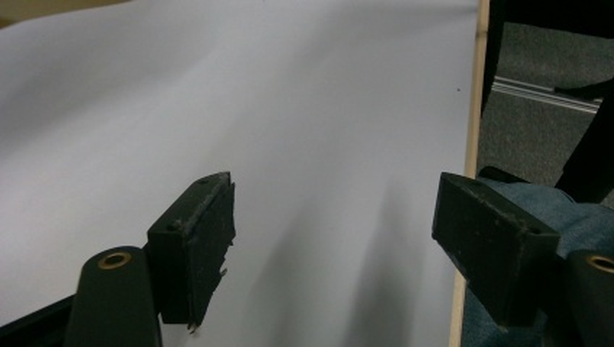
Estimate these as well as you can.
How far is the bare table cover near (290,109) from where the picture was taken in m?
0.181
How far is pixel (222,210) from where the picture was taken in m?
0.085
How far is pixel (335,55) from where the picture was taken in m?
0.211
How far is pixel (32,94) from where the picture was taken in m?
0.187
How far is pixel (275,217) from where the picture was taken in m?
0.141
